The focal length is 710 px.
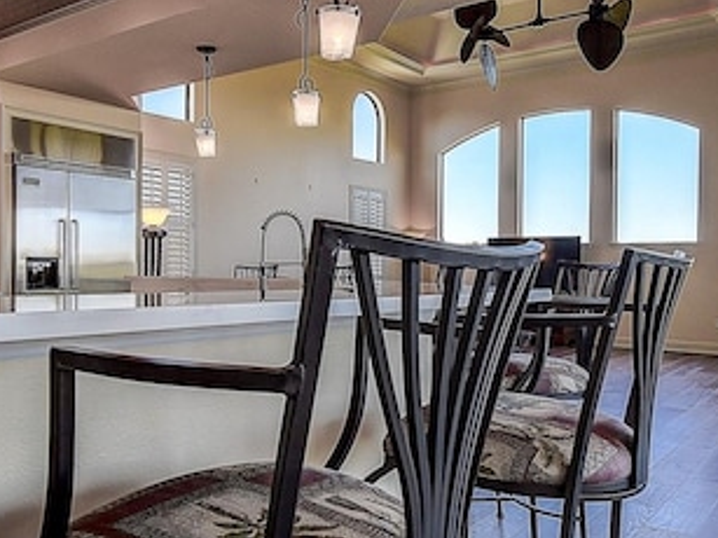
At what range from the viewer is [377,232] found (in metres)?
0.68

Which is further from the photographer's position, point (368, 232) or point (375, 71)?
point (375, 71)

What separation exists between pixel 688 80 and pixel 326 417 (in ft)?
27.0

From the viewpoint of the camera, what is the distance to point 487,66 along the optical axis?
5.35 m

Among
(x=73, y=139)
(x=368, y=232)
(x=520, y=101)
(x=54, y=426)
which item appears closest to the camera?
(x=368, y=232)

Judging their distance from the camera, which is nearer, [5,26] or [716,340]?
[5,26]

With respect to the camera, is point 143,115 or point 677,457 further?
point 143,115

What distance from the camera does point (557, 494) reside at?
1.37 meters

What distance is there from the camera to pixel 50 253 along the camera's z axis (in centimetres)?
589

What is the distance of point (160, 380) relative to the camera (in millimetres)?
725

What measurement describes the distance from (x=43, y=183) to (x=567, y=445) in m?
5.50

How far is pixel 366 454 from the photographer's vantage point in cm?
181

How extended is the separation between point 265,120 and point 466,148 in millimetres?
3290

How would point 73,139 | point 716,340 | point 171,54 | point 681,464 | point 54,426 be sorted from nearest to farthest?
point 54,426, point 681,464, point 171,54, point 73,139, point 716,340

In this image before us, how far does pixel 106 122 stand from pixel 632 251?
231 inches

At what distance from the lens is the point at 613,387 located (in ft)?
18.7

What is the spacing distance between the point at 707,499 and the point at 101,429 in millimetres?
2924

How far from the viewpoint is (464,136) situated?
401 inches

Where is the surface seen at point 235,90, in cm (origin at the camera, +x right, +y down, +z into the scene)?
(-138, -198, 785)

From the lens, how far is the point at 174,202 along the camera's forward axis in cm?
728

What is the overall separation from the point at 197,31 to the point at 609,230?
616cm

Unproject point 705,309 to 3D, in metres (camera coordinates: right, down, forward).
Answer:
(3.96, 0.47, 8.27)

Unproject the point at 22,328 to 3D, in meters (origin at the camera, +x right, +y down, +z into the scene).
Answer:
(-0.42, 0.07, 0.88)
